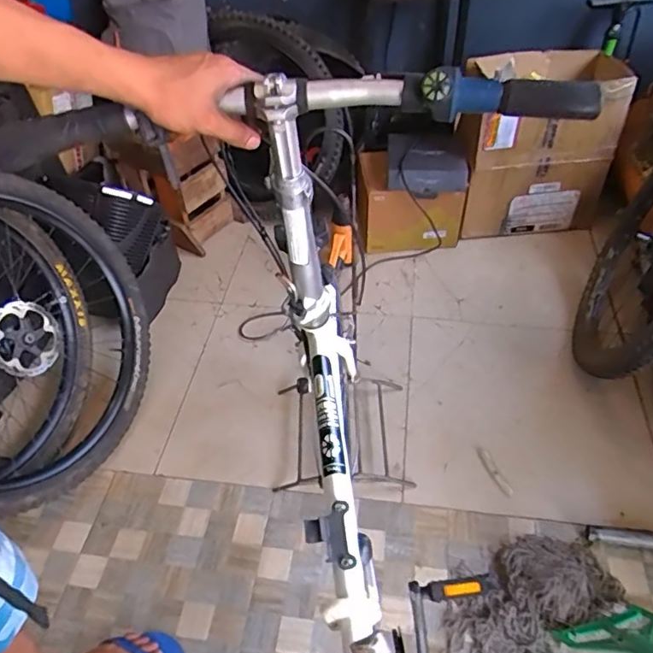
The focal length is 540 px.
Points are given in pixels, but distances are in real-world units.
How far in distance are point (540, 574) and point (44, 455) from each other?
3.581 feet

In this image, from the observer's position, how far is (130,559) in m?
1.155

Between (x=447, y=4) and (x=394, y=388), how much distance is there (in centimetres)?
102.5

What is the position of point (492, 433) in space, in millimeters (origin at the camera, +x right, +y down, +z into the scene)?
(410, 265, 1325)

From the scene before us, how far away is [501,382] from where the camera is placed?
1.416 metres

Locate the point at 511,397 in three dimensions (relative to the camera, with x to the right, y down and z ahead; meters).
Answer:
(0.479, 0.182, 1.389)

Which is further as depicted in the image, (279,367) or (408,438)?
(279,367)

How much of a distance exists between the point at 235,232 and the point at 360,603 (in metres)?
1.465

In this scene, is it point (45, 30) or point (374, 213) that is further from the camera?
point (374, 213)

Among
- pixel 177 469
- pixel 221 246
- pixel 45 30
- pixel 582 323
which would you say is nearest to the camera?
pixel 45 30

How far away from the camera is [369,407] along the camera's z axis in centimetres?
137.1

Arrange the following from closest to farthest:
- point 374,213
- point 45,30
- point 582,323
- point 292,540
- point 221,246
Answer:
1. point 45,30
2. point 292,540
3. point 582,323
4. point 374,213
5. point 221,246

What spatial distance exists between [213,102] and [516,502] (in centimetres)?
106.3

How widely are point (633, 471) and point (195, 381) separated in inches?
43.94

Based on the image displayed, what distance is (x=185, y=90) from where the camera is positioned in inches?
18.65

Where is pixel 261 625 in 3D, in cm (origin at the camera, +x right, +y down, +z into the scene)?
(-12.7, 58.2, 104.3)

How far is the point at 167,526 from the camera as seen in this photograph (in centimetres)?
119.8

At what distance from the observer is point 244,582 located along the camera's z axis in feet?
3.639

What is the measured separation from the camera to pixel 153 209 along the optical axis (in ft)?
4.919

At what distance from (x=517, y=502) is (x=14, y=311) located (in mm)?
1149

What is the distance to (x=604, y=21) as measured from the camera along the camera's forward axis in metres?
1.573

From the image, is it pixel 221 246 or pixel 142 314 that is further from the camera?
pixel 221 246

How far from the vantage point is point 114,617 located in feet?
3.537
